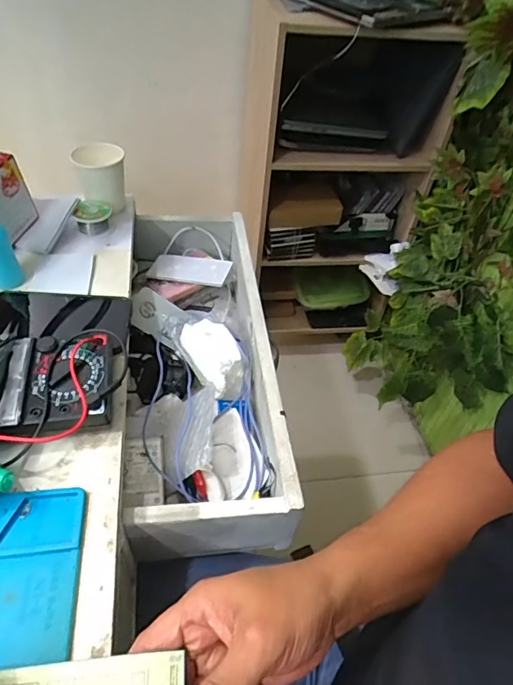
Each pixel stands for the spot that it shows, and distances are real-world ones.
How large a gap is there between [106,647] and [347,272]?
3.591 ft

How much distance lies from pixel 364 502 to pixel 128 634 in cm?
87.0

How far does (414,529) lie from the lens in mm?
361

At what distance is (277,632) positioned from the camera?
0.280m

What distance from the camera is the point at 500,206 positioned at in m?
0.879

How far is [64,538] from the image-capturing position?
36.4 centimetres

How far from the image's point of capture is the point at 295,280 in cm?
132.4

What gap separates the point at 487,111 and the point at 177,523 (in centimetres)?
89.9

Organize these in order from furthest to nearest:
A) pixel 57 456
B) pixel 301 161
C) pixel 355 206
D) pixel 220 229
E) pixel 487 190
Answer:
pixel 355 206 → pixel 301 161 → pixel 487 190 → pixel 220 229 → pixel 57 456

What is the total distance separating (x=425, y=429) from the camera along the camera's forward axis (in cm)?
131.2

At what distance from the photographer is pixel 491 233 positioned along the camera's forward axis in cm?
91.7

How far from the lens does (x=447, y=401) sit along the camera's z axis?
1.189 metres

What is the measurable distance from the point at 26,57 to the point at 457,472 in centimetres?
153.9

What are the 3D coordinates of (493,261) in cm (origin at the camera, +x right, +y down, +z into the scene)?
(44.2, -15.1, 87.9)

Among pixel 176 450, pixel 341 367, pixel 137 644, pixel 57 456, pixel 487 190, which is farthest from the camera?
pixel 341 367

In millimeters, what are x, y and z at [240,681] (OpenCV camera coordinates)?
(-9, 192, 268)

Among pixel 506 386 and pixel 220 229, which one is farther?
pixel 506 386

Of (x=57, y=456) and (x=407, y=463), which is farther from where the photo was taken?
(x=407, y=463)

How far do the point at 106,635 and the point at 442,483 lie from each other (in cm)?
27.7

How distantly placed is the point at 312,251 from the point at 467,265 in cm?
38.6

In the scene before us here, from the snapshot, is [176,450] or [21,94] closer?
[176,450]

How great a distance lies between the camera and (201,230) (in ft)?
2.459

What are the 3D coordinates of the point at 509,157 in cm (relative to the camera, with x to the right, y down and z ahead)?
(45.9, -33.6, 85.9)
